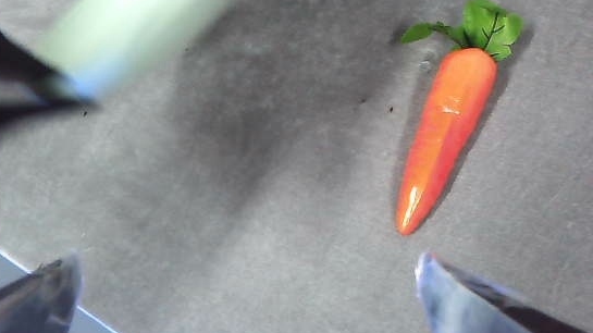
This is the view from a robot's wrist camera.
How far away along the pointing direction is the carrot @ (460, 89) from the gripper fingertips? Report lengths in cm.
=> 22
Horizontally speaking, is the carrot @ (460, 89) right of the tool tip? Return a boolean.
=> true
